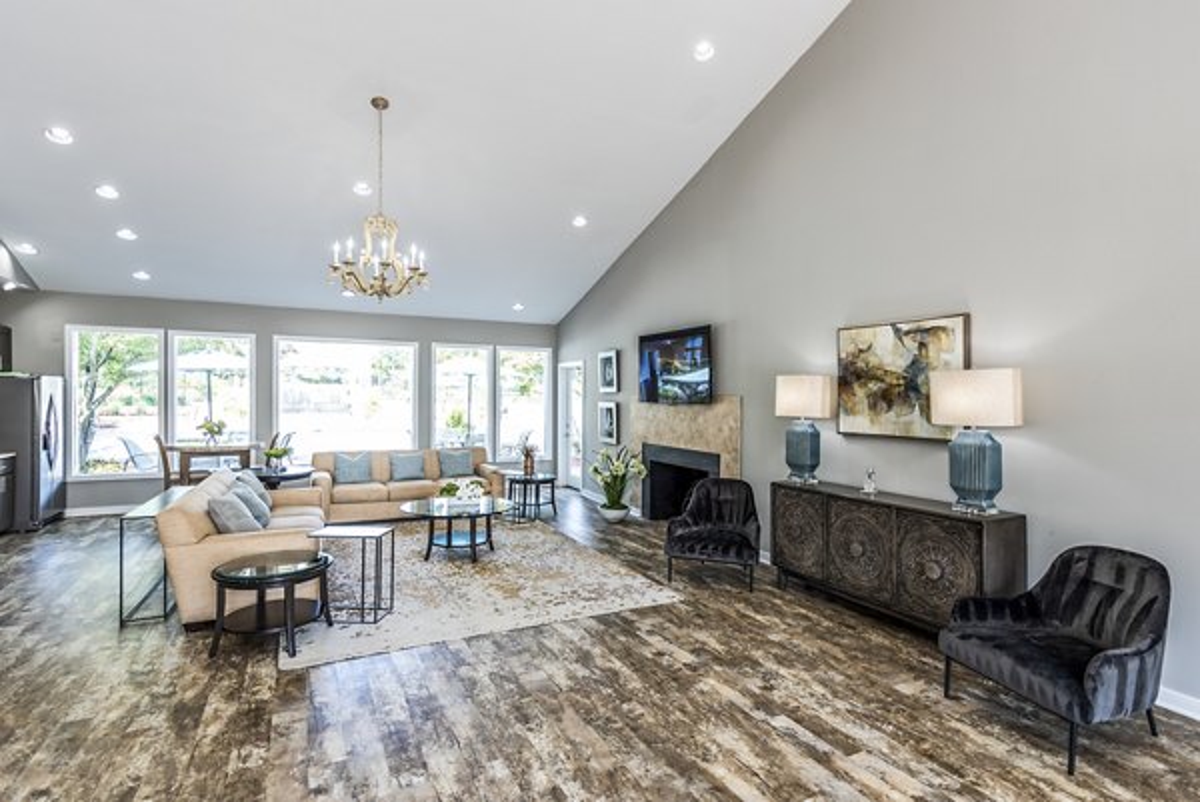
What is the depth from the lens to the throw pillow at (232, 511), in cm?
409.0
